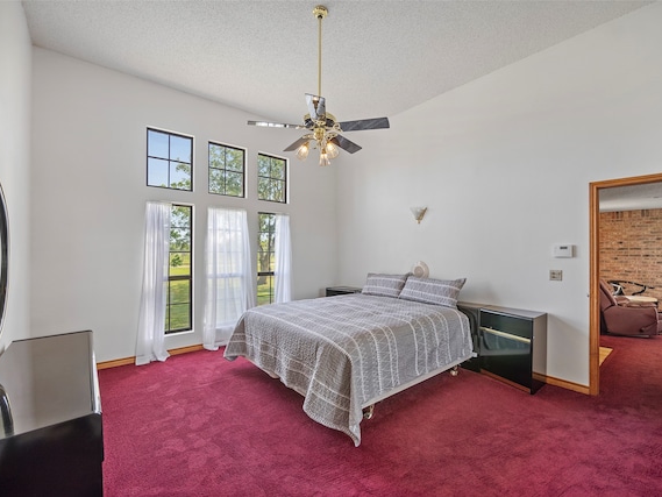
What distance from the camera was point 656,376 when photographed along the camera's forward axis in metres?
3.19

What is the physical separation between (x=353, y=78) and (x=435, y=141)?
1416 mm

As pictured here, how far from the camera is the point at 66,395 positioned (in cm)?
138

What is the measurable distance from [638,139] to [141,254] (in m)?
5.28

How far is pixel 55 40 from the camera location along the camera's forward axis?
127 inches

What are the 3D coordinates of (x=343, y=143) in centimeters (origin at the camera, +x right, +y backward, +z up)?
(13, -305, 102)

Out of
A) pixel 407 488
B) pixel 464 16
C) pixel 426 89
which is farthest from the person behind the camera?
pixel 426 89

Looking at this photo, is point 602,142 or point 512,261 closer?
point 602,142

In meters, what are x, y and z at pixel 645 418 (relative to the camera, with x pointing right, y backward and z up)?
(2.53, -2.43, -1.37)

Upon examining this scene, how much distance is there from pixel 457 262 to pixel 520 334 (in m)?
1.20

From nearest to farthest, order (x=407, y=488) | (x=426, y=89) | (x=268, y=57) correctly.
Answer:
(x=407, y=488), (x=268, y=57), (x=426, y=89)

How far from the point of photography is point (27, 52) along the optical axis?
301 centimetres

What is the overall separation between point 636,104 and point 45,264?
19.4ft

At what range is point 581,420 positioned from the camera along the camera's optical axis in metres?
2.45

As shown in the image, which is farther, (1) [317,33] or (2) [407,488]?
(1) [317,33]

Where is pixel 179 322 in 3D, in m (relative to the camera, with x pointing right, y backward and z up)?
(-2.01, -4.28, -0.99)

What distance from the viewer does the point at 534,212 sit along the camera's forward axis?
335 cm

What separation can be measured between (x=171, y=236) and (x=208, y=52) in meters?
2.23

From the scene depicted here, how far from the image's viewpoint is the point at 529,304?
3.36 meters

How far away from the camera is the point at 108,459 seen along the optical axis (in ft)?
6.95

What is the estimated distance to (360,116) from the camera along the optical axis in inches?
194

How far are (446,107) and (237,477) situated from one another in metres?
4.52

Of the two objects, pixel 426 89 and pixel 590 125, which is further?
pixel 426 89
